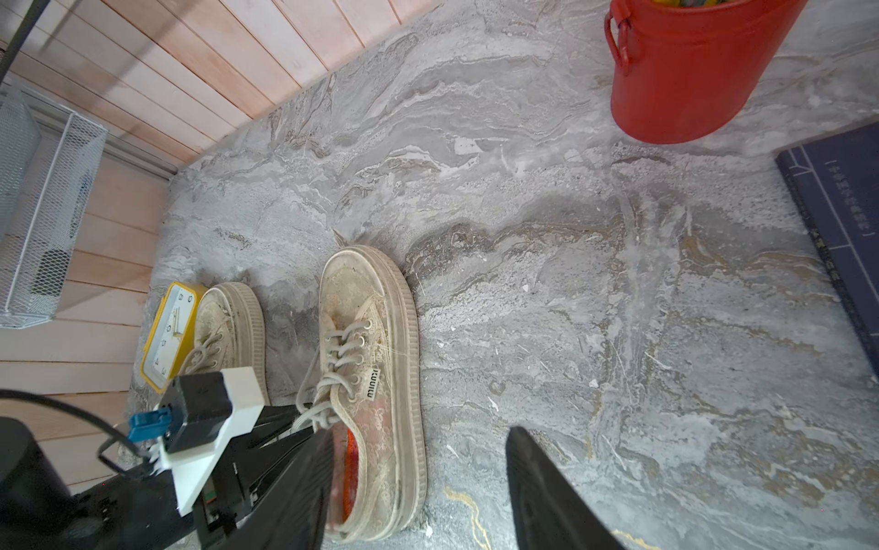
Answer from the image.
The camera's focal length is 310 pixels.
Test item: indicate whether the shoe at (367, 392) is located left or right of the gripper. left
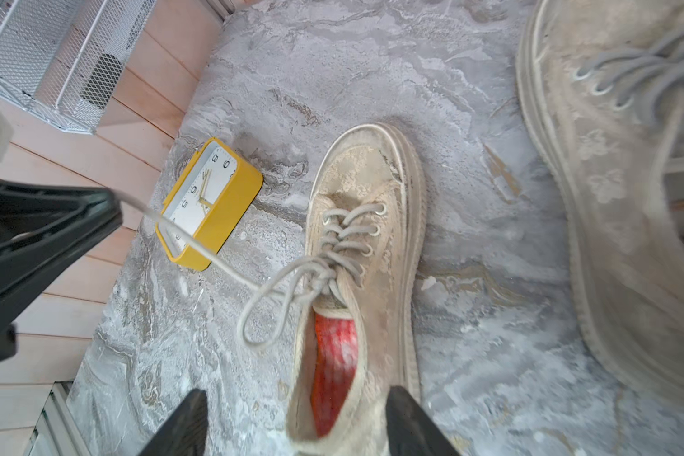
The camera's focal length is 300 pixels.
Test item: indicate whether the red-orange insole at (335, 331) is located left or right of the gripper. right
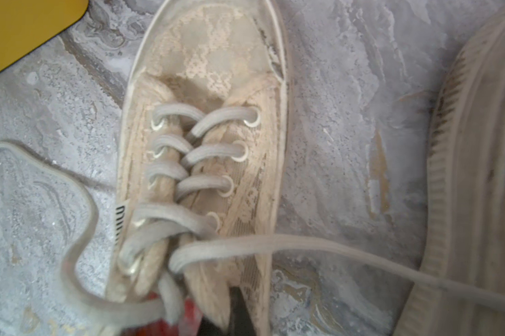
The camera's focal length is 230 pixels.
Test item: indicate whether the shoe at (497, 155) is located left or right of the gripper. right
